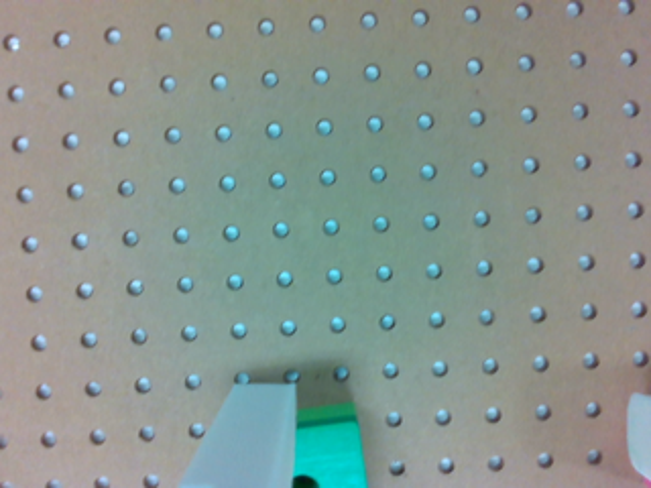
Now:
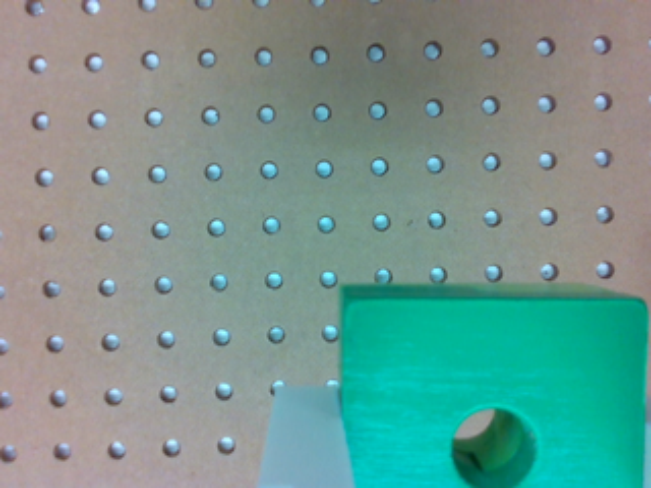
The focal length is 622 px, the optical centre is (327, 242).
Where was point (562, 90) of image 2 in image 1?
[447, 259]
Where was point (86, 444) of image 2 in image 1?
out of view
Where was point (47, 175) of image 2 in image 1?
out of view
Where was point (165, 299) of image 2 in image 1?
[103, 450]
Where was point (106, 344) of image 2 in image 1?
out of view
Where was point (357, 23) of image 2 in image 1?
[264, 205]
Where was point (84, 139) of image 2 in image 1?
[27, 312]
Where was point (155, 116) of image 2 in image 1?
[89, 290]
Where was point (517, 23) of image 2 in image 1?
[406, 201]
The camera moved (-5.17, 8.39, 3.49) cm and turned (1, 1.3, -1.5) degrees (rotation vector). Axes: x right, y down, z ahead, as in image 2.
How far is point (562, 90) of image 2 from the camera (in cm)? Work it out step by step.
Match in image 1: (447, 259)
Lens distortion: small
Without the rotation = (447, 259) rotated by (-1, -1.3, 1.5) degrees = (432, 273)
Shift in y = 273 − 90 = 183 px
Pixels from centre = 273 − 242 = 31 px
Depth = (focal length × move down − pixels from centre × move ahead) / shift = (622 × 8.39 − 31 × 3.49) / 183 = (5218.58 − 108.19) / 183 = 5110.39 / 183 = 27.9 cm
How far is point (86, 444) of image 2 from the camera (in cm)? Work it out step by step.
Match in image 1: out of view, so can't triangulate
Depth by eye ≈ 28.8 cm
